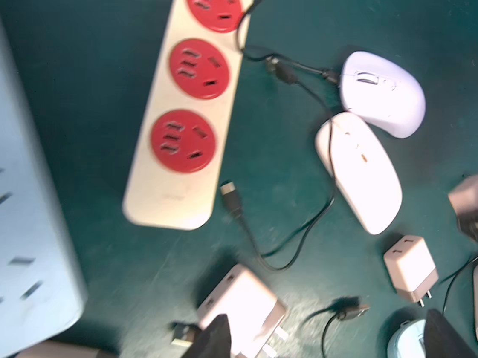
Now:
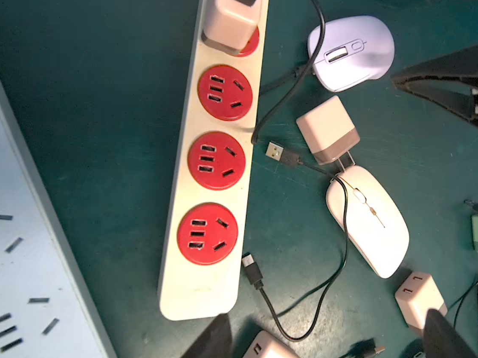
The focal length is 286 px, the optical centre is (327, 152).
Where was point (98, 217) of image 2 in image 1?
[71, 112]
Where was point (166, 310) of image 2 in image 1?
[131, 210]
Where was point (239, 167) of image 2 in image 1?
[223, 80]
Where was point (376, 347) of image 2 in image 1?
[360, 306]
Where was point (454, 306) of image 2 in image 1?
[447, 280]
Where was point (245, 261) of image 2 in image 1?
[224, 188]
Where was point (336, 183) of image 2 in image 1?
[326, 125]
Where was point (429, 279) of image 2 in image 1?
[421, 241]
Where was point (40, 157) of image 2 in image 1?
[14, 39]
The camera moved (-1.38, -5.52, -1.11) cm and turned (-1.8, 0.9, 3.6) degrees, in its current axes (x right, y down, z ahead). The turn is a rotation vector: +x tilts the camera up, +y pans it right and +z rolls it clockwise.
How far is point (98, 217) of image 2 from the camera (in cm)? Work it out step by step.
In image 1: (71, 112)
Lens distortion: small, but non-square pixels can throw off triangulation
Estimated depth ≈ 17.7 cm
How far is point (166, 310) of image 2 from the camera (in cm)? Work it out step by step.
In image 1: (131, 210)
Lens distortion: small, but non-square pixels can throw off triangulation
Estimated depth ≈ 16.9 cm
